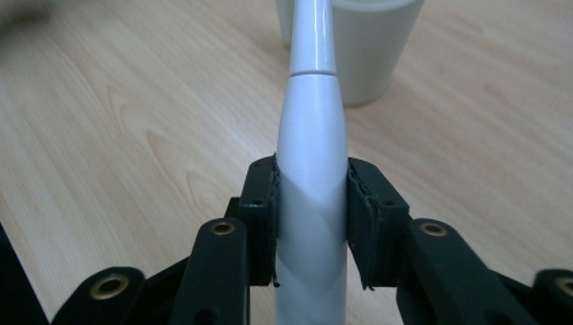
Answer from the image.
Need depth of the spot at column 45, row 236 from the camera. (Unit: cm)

22.0

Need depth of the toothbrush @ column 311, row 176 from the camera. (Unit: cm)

8.8

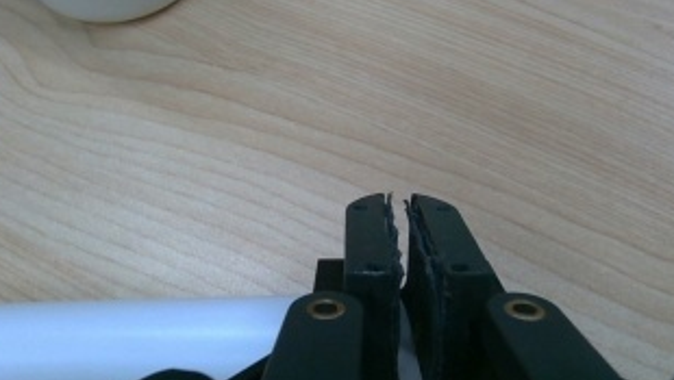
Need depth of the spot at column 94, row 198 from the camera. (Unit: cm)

15.2

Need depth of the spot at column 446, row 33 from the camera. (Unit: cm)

18.2

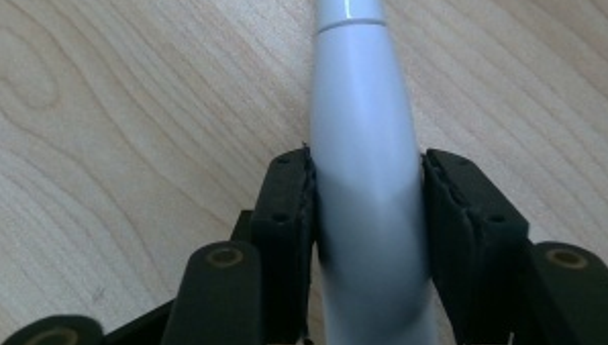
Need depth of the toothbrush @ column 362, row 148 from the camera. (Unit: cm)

8.5

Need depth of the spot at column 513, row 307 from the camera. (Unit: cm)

7.1

